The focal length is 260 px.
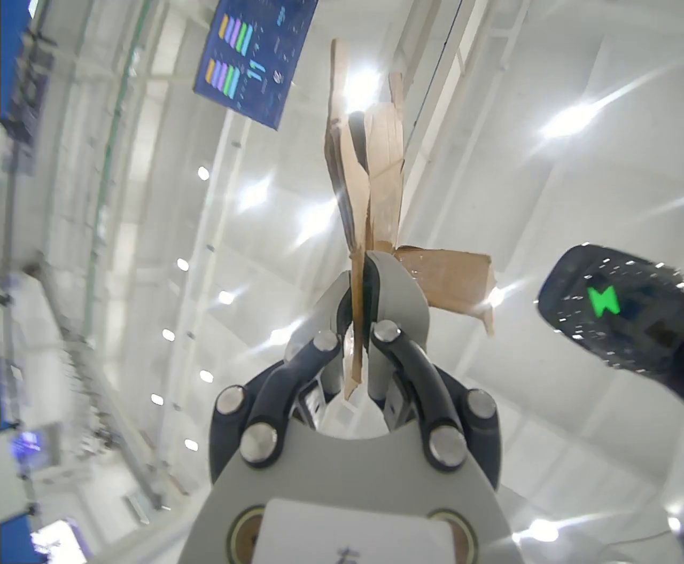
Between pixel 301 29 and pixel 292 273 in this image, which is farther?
pixel 292 273

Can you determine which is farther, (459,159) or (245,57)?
(459,159)

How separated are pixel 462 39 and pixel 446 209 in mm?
2704

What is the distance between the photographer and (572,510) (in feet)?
12.217

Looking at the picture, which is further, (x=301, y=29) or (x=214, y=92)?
(x=301, y=29)

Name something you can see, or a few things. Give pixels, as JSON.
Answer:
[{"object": "carton", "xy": [368, 176]}]

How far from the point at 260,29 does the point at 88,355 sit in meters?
7.414

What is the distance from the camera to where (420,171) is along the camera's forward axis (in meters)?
4.984

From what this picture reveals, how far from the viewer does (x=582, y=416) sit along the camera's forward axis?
3.755m

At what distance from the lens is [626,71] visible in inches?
118.67

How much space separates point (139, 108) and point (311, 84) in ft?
10.846

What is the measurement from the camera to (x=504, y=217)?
421.8cm

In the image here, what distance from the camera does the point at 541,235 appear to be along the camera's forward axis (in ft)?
12.935

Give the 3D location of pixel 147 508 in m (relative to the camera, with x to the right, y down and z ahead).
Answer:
(-4.226, 4.912, 4.518)

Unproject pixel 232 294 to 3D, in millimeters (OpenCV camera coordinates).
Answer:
(-2493, 551, 5215)

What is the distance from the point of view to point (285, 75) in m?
3.180

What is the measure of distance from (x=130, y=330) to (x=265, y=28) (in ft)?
21.421

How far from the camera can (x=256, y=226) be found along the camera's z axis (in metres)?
4.962
